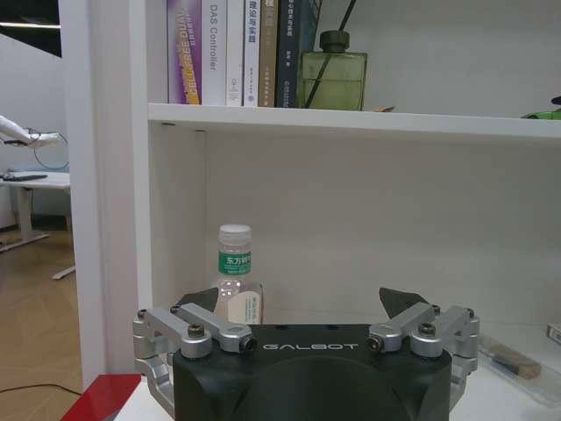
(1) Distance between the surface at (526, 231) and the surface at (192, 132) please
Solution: around 60.3cm
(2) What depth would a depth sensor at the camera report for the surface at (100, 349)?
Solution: around 69.6cm
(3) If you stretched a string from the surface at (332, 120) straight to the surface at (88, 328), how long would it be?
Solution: around 63.8cm
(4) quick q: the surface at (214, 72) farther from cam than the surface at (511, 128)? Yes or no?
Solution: yes
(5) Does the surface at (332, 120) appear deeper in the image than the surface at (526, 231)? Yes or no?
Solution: no
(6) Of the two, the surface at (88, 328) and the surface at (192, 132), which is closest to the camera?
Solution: the surface at (192, 132)
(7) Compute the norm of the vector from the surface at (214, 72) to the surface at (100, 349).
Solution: around 59.8cm
